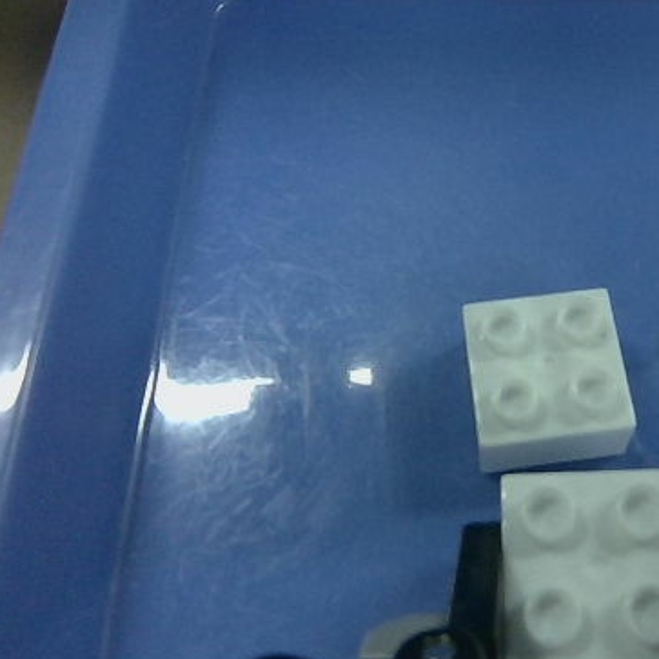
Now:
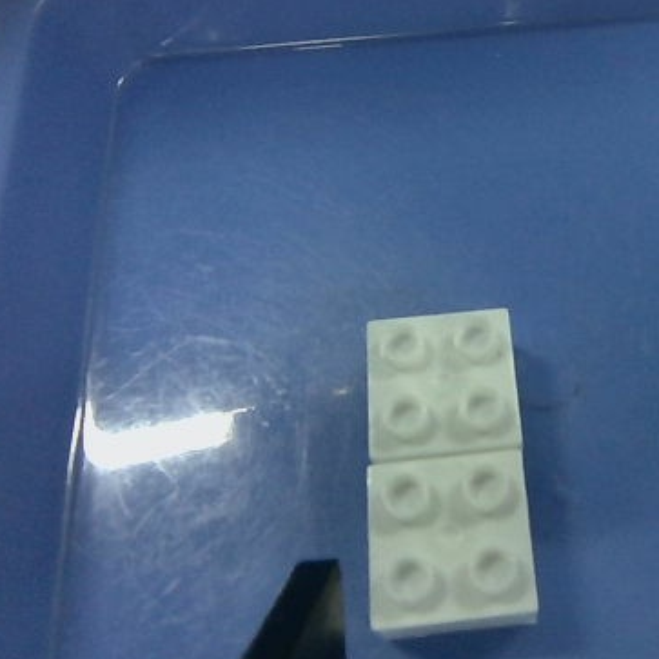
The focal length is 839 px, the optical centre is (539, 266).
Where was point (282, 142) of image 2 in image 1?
[375, 83]
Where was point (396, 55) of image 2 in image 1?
[494, 9]
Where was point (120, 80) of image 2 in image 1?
[219, 7]
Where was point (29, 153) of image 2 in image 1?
[132, 66]
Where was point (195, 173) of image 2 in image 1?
[287, 105]
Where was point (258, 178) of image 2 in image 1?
[350, 117]
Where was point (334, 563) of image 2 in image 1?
on the gripper
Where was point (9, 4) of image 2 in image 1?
out of view
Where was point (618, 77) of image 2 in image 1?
out of view
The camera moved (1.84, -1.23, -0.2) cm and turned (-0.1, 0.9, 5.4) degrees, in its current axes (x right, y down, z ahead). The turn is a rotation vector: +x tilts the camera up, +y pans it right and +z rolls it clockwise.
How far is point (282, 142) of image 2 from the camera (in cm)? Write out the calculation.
In image 1: (375, 83)
Lens distortion: small
Without the rotation = (375, 83) rotated by (0.1, -0.9, -5.4) degrees = (345, 98)
Shift in x = 345 − 282 = 63 px
Pixels from centre = 345 − 539 = -194 px
Depth = (focal length × move right − pixels from centre × move ahead) ÷ shift = (839 × 1.84 − (-194) × (-0.2)) ÷ 63 = (1543.76 − 38.8) ÷ 63 = 1504.96 ÷ 63 = 23.9 cm
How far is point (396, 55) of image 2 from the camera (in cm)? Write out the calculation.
In image 1: (494, 9)
Lens distortion: small
Without the rotation = (494, 9) rotated by (0.1, -0.9, -5.4) degrees = (457, 13)
Shift in x = 457 − 396 = 61 px
Pixels from centre = 457 − 539 = -82 px
Depth = (focal length × move right − pixels from centre × move ahead) ÷ shift = (839 × 1.84 − (-82) × (-0.2)) ÷ 61 = (1543.76 − 16.4) ÷ 61 = 1527.36 ÷ 61 = 25.0 cm
